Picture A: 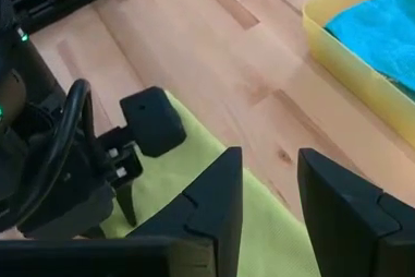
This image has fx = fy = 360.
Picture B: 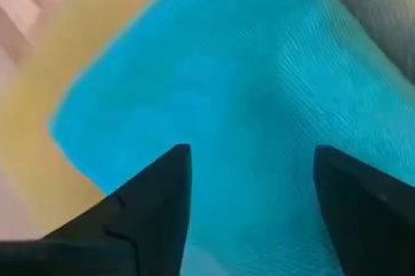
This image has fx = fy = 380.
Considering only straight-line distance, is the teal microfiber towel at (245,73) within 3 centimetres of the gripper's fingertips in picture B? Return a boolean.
False

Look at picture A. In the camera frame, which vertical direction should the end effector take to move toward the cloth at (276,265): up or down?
Down

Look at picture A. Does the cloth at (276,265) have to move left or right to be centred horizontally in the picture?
Left

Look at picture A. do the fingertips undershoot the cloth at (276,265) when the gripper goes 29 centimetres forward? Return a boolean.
False

